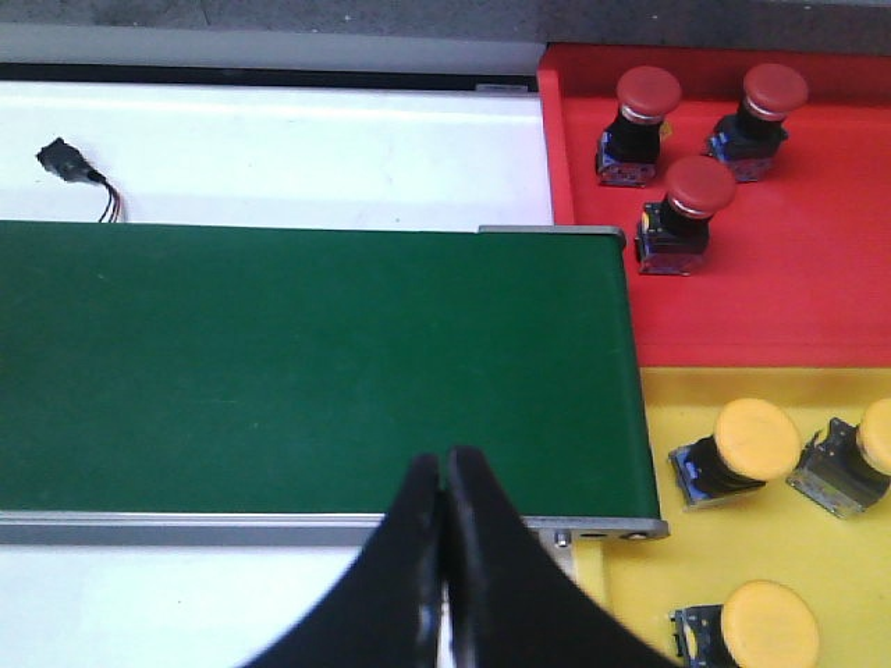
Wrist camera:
(1) what in-plane offset gets the end effector aligned with the yellow button @ 769,626 in the wrist cam view
Solution: Right by 12 centimetres, down by 14 centimetres.
(2) How much should the claw move across and up or down to aim at the yellow tray @ 774,535?
Solution: Right by 17 centimetres, down by 16 centimetres.
(3) In which lateral direction, left or right, does the red tray @ 790,291 sit relative to the gripper?
Solution: Right.
(4) How far forward until the jaws are level with the yellow tray @ 774,535?
Solution: Approximately 20 centimetres.
